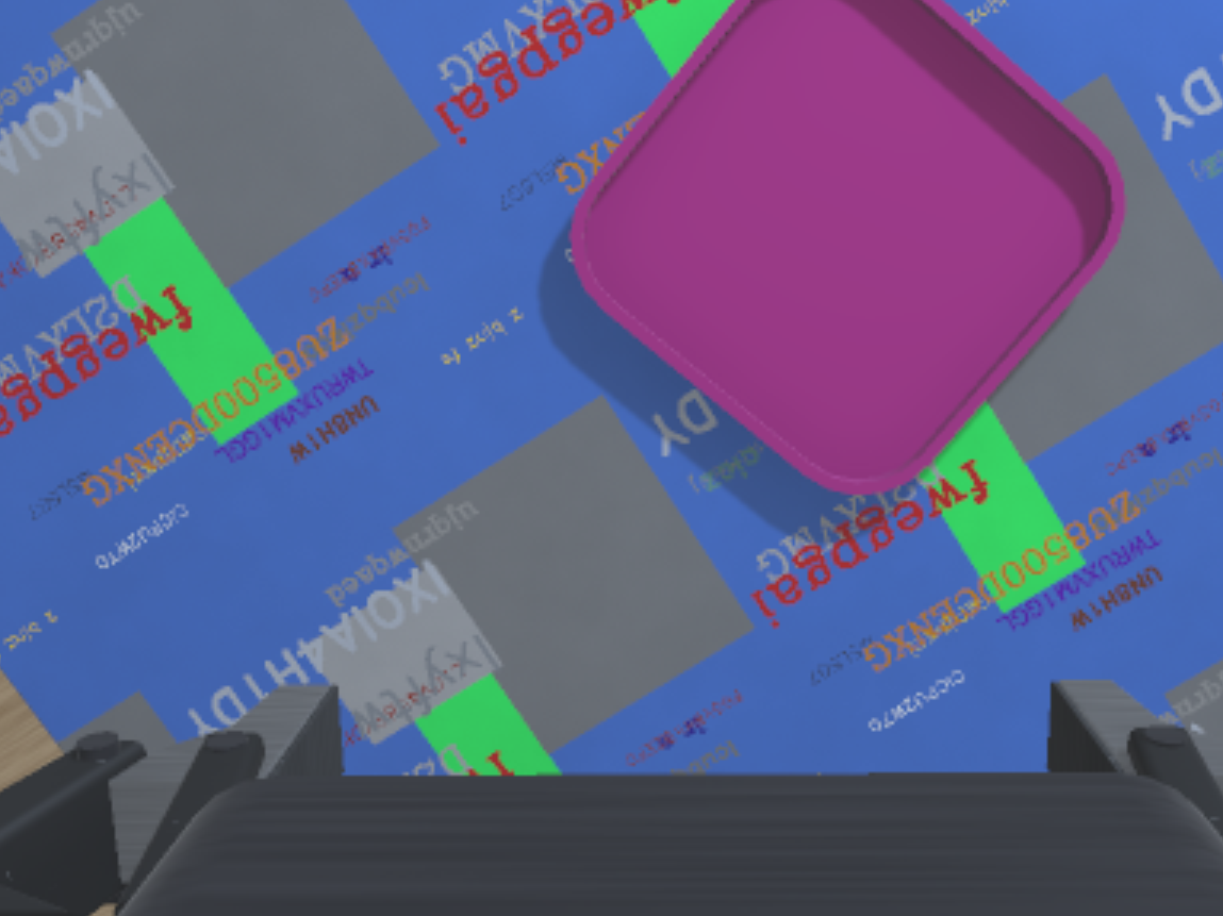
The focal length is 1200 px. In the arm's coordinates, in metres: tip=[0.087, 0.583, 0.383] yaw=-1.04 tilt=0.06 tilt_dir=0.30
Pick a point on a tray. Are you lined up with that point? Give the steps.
Tray: at (847, 215)
Spot straight below the gripper: (678, 417)
Error right in the image ≈ 0.065 m
Error up in the image ≈ 0.077 m
Image right, in the arm's axes = (cos(yaw), sin(yaw)) = (cos(-1.04), sin(-1.04)) = (0.506, -0.862)
Image up, in the arm's axes = (-sin(yaw), cos(yaw)) = (0.862, 0.506)
Move = error right × image right + error up × image up = 0.065 × (0.506, -0.862) + 0.077 × (0.862, 0.506) = (0.099, -0.017) m
Goal = tip + move = (0.087, 0.583) + (0.099, -0.017) = (0.186, 0.566) m
Length of the move = √(0.099² + (-0.017)²) = 0.100 m
Lined up (within 0.02 m)? 0.100 ≥ 0.02, so no
